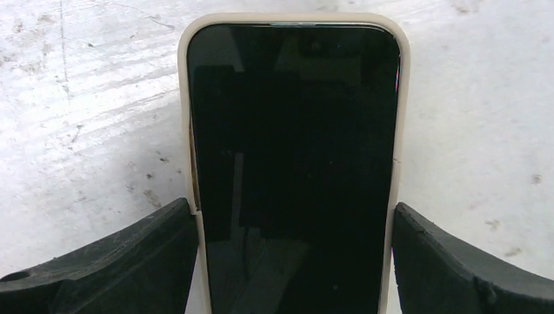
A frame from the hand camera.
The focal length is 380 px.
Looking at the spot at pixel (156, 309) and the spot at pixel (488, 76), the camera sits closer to the spot at pixel (156, 309).
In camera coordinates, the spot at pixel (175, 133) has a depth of 17 centimetres.
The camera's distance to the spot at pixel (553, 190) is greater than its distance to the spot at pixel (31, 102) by 5 centimetres.
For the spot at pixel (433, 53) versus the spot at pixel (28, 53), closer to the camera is the spot at pixel (28, 53).
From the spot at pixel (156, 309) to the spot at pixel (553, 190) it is 22 centimetres.
